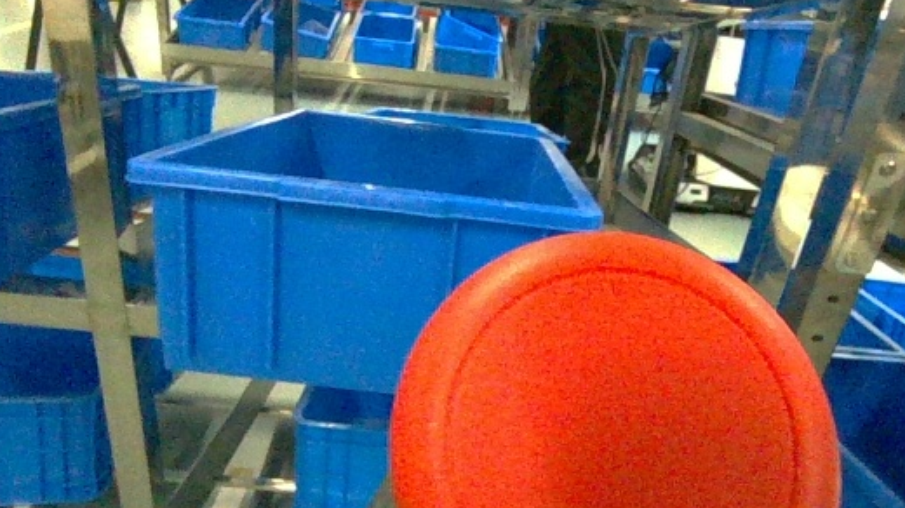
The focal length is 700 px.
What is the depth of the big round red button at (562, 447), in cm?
6.6
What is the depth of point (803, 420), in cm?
6.4
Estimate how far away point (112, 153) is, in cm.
65.1
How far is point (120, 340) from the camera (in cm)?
73.3
